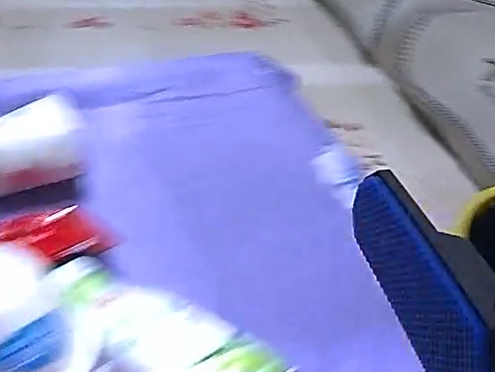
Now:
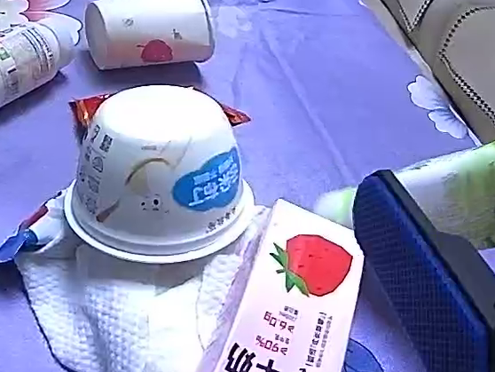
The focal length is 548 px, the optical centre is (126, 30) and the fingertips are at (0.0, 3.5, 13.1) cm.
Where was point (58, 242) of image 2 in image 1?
out of view
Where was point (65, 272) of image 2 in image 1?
out of view
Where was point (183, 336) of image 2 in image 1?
out of view
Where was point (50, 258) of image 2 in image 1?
out of view
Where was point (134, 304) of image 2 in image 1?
out of view
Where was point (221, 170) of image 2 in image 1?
[33, 338]
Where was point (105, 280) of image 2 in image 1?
out of view
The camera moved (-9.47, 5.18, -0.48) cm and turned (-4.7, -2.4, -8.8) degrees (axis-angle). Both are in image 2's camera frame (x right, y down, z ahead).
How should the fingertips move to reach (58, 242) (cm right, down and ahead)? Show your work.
In image 1: out of view, so can't triangulate
Depth ≈ 25.8 cm
Right of the camera ≈ -3.4 cm
Down from the camera ≈ 10.6 cm
Offset = (right, down, depth) - fingertips = (-3.4, 10.6, 25.8) - (0.0, 3.5, 13.1) = (-3.4, 7.1, 12.7) cm
Between the fingers? no
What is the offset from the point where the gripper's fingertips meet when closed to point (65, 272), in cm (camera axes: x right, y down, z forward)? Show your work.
In image 1: out of view, so can't triangulate
Depth ≈ 25.8 cm
Right of the camera ≈ -3.1 cm
Down from the camera ≈ 12.3 cm
Offset = (right, down, depth) - fingertips = (-3.1, 12.3, 25.8) - (0.0, 3.5, 13.1) = (-3.1, 8.8, 12.7) cm
Between the fingers? no
